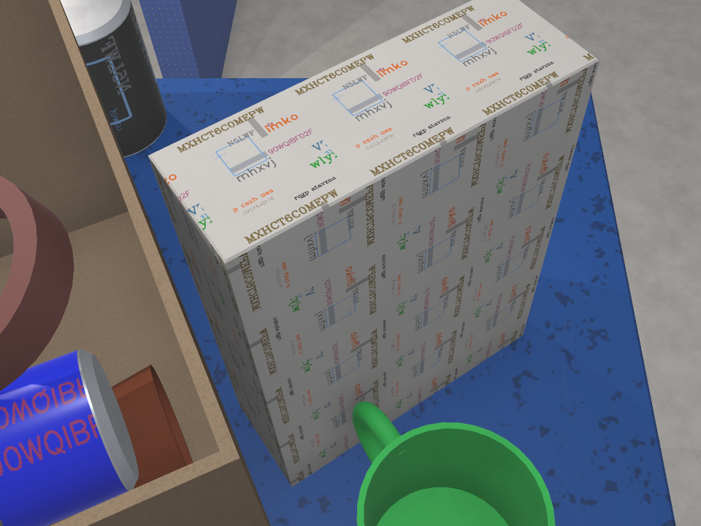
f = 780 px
distant one of point (229, 518), the mug near (445, 476): The mug near (445, 476).
distance from camera to the box near (379, 220): 11.3 in.
which farther point (95, 259) vs point (448, 488): Point (95, 259).
point (399, 492) range from camera: 15.9 in.
